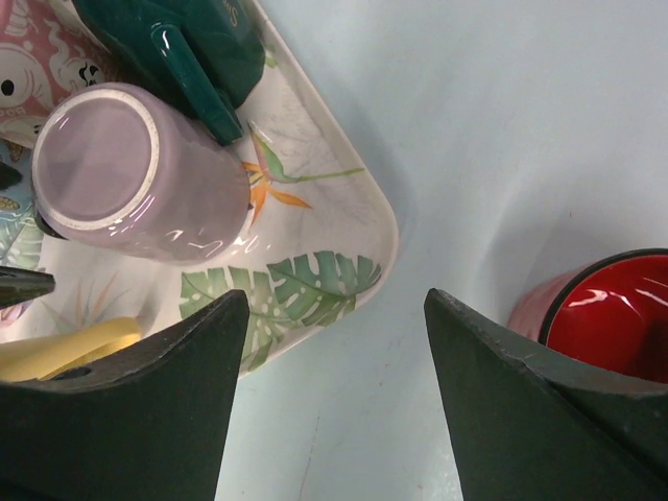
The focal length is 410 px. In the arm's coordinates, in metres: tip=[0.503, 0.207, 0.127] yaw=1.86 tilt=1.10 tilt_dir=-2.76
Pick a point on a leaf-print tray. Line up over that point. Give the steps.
Leaf-print tray: pixel (314, 251)
Spot straight below the gripper: (370, 314)
Error right in the picture ≈ -0.033 m
Error up in the picture ≈ 0.039 m
Picture right, in the arm's axes = (cos(yaw), sin(yaw)) = (cos(1.86), sin(1.86)) = (-0.285, 0.958)
Picture up, in the arm's axes = (-sin(yaw), cos(yaw)) = (-0.958, -0.285)
Move = error right × picture right + error up × picture up = -0.033 × (-0.285, 0.958) + 0.039 × (-0.958, -0.285) = (-0.028, -0.043) m
Goal = tip + move = (0.503, 0.207) + (-0.028, -0.043) = (0.475, 0.164) m
Distance to move = √((-0.028)² + (-0.043)²) = 0.051 m
Already lined up (within 0.02 m)? 0.051 ≥ 0.02, so no
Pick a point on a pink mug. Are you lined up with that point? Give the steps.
Pink mug: pixel (49, 60)
Spot straight below the gripper: (370, 314)
Error right in the picture ≈ -0.149 m
Error up in the picture ≈ 0.126 m
Picture right, in the arm's axes = (cos(yaw), sin(yaw)) = (cos(1.86), sin(1.86)) = (-0.285, 0.958)
Picture up, in the arm's axes = (-sin(yaw), cos(yaw)) = (-0.958, -0.285)
Move = error right × picture right + error up × picture up = -0.149 × (-0.285, 0.958) + 0.126 × (-0.958, -0.285) = (-0.078, -0.179) m
Goal = tip + move = (0.503, 0.207) + (-0.078, -0.179) = (0.425, 0.028) m
Distance to move = √((-0.078)² + (-0.179)²) = 0.195 m
Lined up (within 0.02 m)? 0.195 ≥ 0.02, so no
